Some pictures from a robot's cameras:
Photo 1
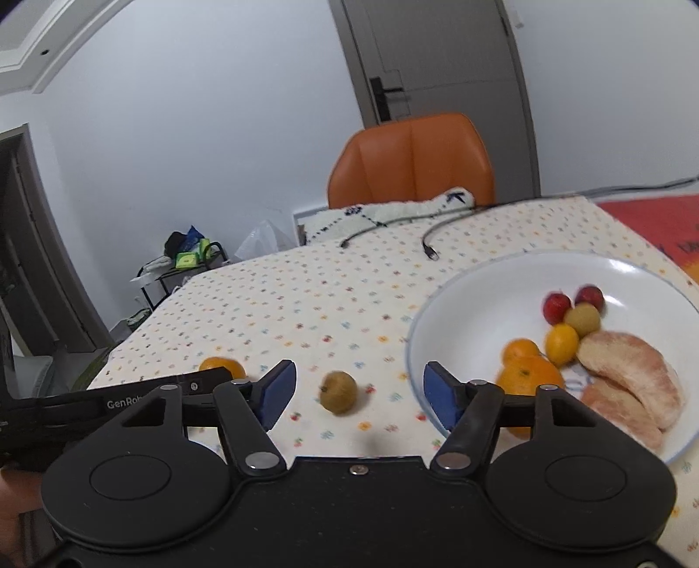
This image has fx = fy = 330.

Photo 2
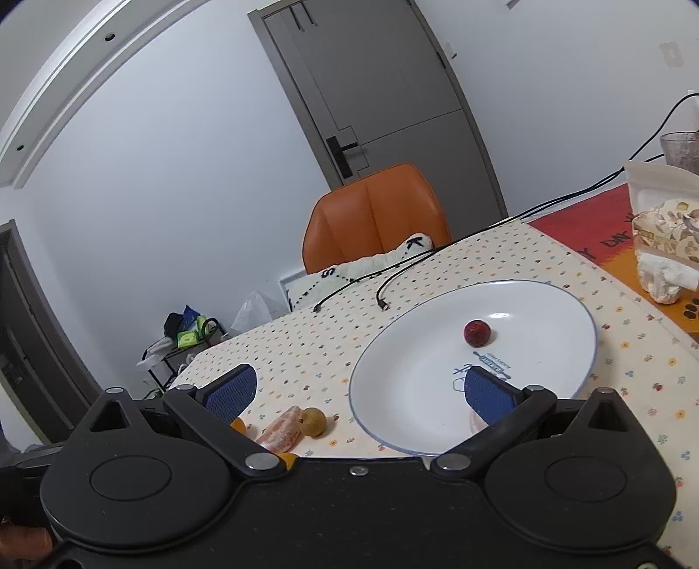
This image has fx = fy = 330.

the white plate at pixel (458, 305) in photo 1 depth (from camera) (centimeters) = 23
